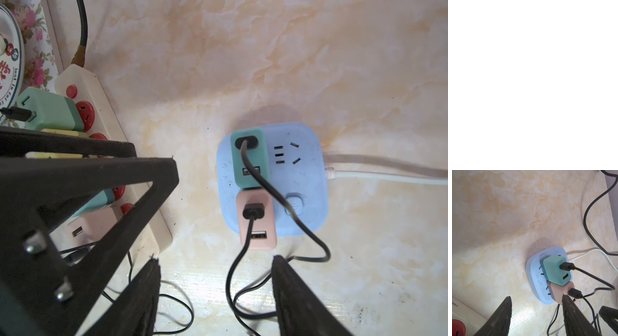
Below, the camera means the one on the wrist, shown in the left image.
Sideways, where's the blue socket block at (302, 174) compared to the fingertips?
A. 7.8 cm to the right
B. 7.8 cm to the left
A
fingertips to the blue socket block at (302, 174), forward component along the gripper's axis only?
A. 18.4 cm
B. 12.6 cm
C. 8.6 cm
C
